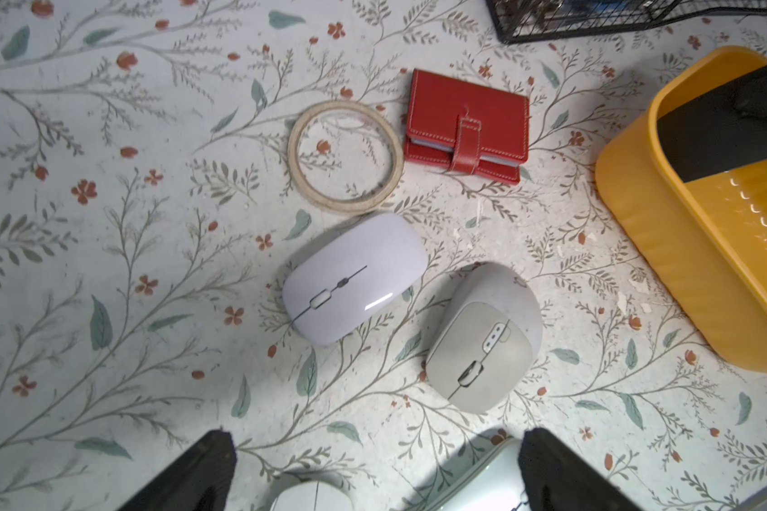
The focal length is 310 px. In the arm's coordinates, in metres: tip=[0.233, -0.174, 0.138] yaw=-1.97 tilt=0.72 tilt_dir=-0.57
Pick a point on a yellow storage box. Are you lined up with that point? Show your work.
Yellow storage box: pixel (701, 242)
Going straight down, the gripper lands at: (347, 391)
Error right in the image: about 0.250 m
Error up in the image: about 0.095 m
Image right, in the arm's axes = (cos(yaw), sin(yaw)) = (cos(-1.97), sin(-1.97)) = (-0.389, -0.921)
Image up, in the arm's axes = (-sin(yaw), cos(yaw)) = (0.921, -0.389)
Move = error right * image right + error up * image up = 0.250 * (-0.389, -0.921) + 0.095 * (0.921, -0.389) = (-0.010, -0.267) m
Goal = tip + move = (0.233, -0.174) + (-0.010, -0.267) = (0.223, -0.441) m
Distance to move = sqrt((-0.010)^2 + (-0.267)^2) = 0.267 m
Lined up (within 0.02 m)? 0.267 >= 0.02, so no
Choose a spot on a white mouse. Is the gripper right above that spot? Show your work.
White mouse: pixel (489, 336)
Going straight down, the gripper lands at: (347, 391)
Error right in the image: about 0.091 m
Error up in the image: about 0.034 m
Image right, in the arm's axes = (cos(yaw), sin(yaw)) = (cos(-1.97), sin(-1.97)) = (-0.389, -0.921)
Image up, in the arm's axes = (-sin(yaw), cos(yaw)) = (0.921, -0.389)
Move = error right * image right + error up * image up = 0.091 * (-0.389, -0.921) + 0.034 * (0.921, -0.389) = (-0.004, -0.097) m
Goal = tip + move = (0.233, -0.174) + (-0.004, -0.097) = (0.229, -0.271) m
Distance to move = sqrt((-0.004)^2 + (-0.097)^2) = 0.097 m
Lined up (within 0.02 m)? 0.097 >= 0.02, so no
